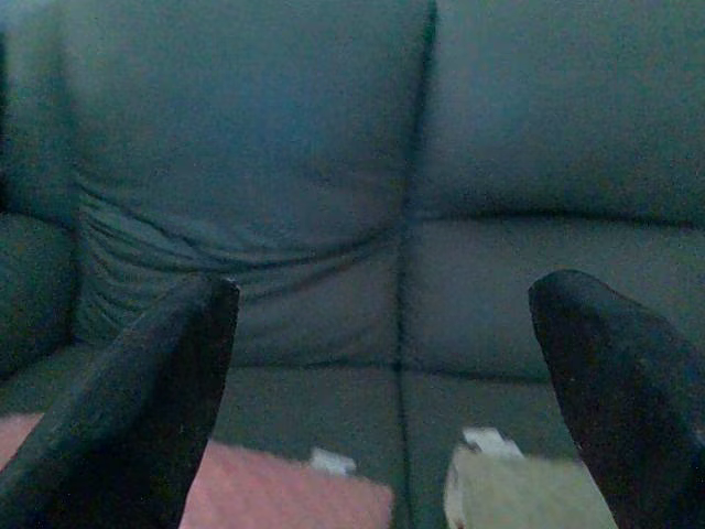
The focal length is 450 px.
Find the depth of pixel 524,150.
62.3 cm.
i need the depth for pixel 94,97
60.4 cm.
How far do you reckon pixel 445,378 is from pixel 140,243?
47.3 cm.
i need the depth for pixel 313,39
58.2 cm.
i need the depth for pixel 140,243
62.1 cm.
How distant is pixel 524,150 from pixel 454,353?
30.5 cm.
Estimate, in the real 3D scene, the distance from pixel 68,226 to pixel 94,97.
22.3 cm.
